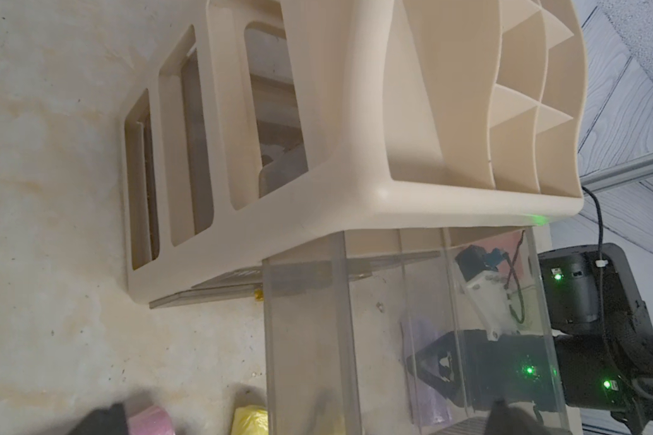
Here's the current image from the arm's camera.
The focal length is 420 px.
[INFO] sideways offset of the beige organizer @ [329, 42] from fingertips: Right 0.014 meters
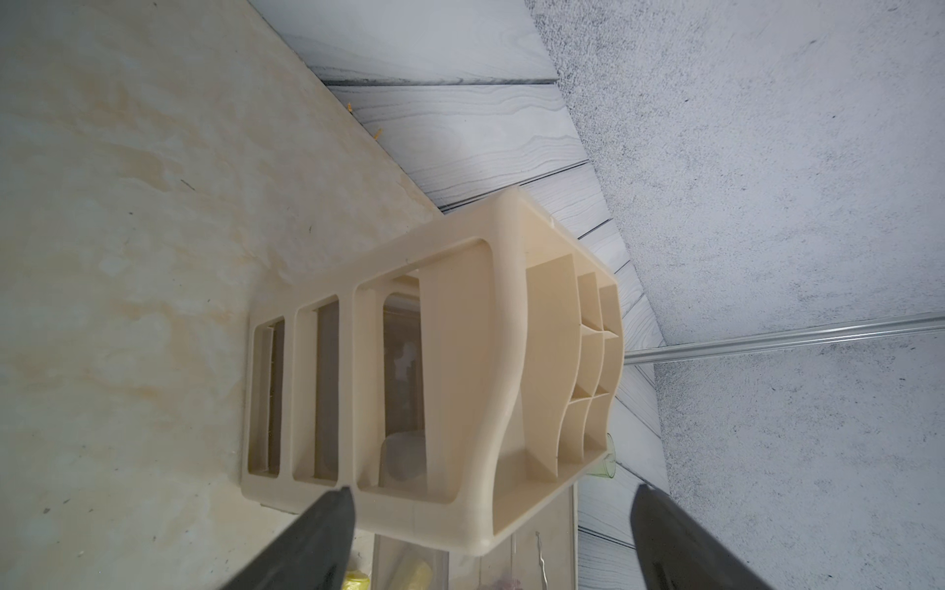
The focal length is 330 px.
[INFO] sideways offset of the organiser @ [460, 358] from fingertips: Left 0.011 meters
